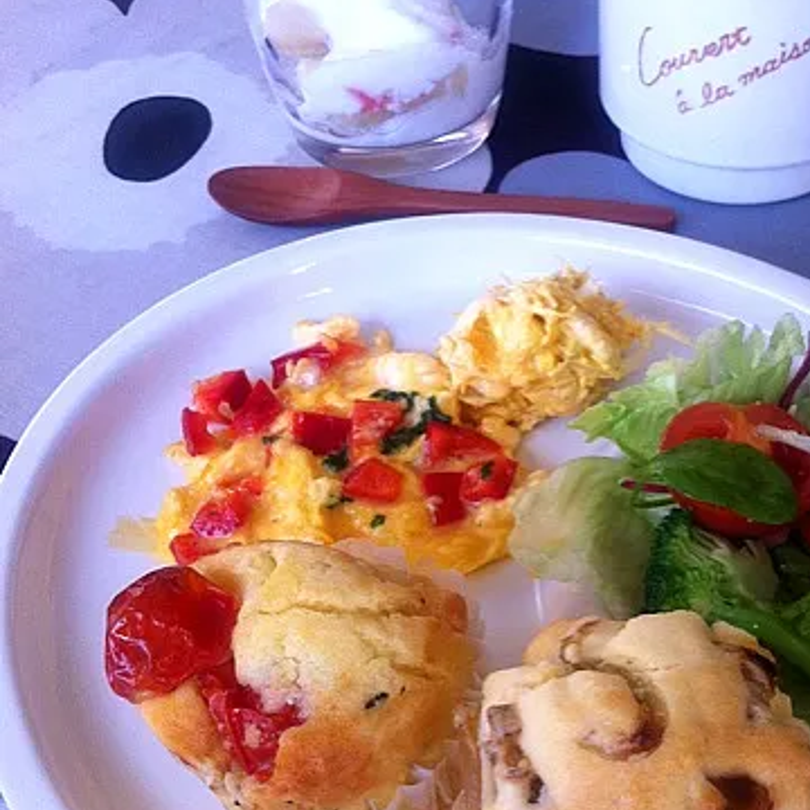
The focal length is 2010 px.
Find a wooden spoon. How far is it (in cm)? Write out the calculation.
Location: (390, 201)
Edges: (210, 187), (673, 214)
Size in pixels = √((673 − 210)² + (214 − 187)²) = 464 px
True size ≈ 12.2 cm
Distance from the camera = focal length × true size / size in pixels = 2010 × 12.2 / 464 = 52.8 cm
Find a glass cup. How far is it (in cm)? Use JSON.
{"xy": [379, 10], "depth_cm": 51.5}
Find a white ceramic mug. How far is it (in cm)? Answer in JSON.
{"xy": [770, 19], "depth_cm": 47.1}
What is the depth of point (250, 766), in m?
0.39
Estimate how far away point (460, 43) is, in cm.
52.7
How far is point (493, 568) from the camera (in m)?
0.45
